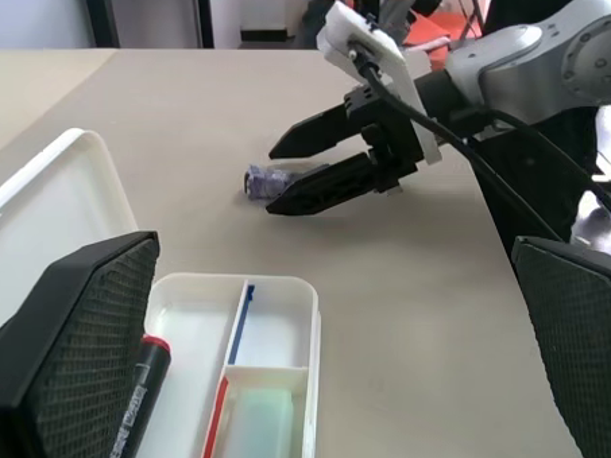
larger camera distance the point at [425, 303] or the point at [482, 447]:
the point at [425, 303]
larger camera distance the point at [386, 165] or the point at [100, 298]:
the point at [386, 165]
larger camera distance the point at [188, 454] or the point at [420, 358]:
the point at [420, 358]
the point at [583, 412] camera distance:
8.0 cm
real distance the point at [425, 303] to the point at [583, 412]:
20.8 cm
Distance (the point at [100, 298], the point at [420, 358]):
20.3 cm
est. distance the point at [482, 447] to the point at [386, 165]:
17.0 cm
